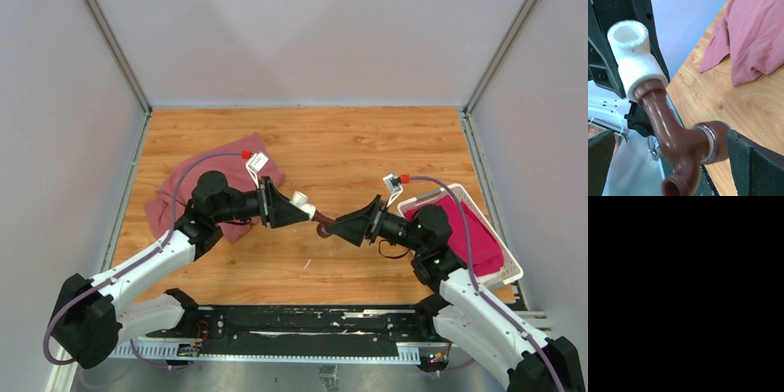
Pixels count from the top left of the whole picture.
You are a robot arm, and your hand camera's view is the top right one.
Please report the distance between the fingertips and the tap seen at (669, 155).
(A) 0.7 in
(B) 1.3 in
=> A
